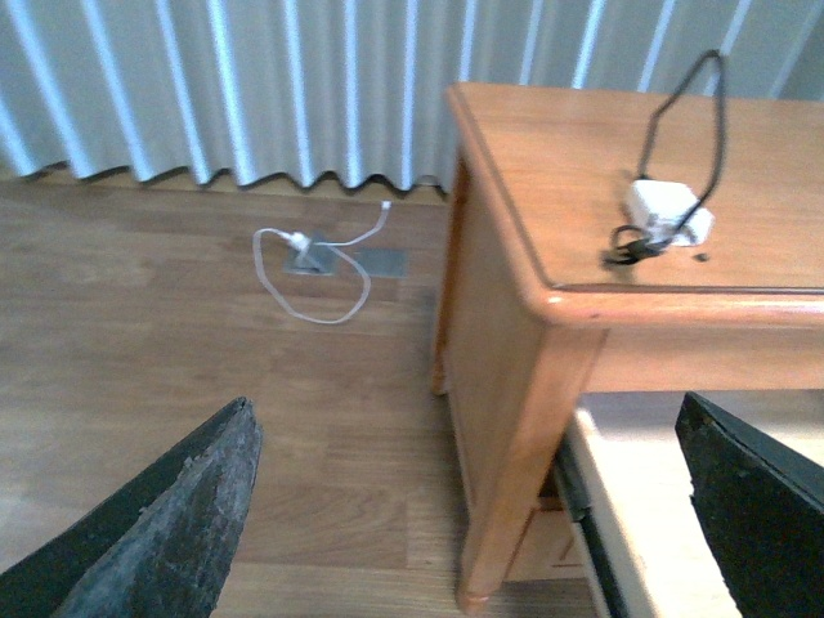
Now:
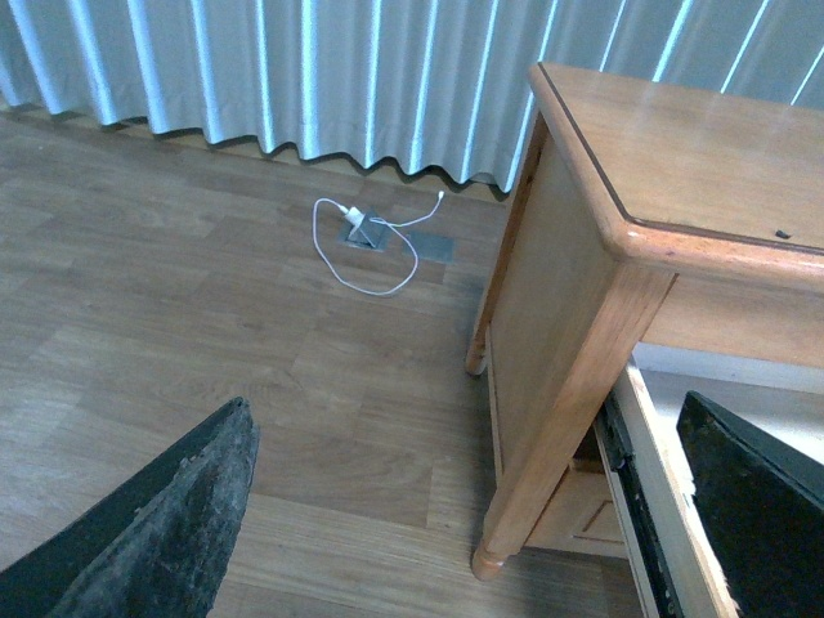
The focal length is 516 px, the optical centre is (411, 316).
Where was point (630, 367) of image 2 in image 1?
[577, 413]
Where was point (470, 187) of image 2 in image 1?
[415, 192]
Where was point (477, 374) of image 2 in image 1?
[441, 394]
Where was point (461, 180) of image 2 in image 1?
[404, 187]
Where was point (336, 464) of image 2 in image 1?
[308, 514]
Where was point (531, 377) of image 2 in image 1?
[486, 417]
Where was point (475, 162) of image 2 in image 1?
[416, 167]
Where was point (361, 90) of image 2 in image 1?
[288, 110]
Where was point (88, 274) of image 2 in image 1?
[22, 346]
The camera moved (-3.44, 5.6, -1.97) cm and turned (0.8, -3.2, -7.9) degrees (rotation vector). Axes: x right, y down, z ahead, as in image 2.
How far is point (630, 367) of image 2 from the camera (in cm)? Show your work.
In image 1: (577, 413)
Lens distortion: small
Corrected for the turn = (577, 413) rotated by (-0.8, 3.2, 7.9) degrees = (594, 447)
Parallax in y = 447 - 367 = 80 px
Pixels from centre = 447 - 316 = 131 px
Depth = (focal length * move down - pixels from centre * move ahead) / parallax = (516 * 5.6 - 131 * (-1.97)) / 80 = (2889.6 - (-258.07)) / 80 = 3147.67 / 80 = 39.3 cm
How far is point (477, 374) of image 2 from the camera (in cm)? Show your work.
In image 1: (441, 394)
Lens distortion: small
Corrected for the turn = (441, 394) rotated by (-0.8, 3.2, 7.9) degrees = (458, 407)
Parallax in y = 407 - 374 = 33 px
Pixels from centre = 407 - 316 = 91 px
Depth = (focal length * move down - pixels from centre * move ahead) / parallax = (516 * 5.6 - 91 * (-1.97)) / 33 = (2889.6 - (-179.27)) / 33 = 3068.87 / 33 = 93.0 cm
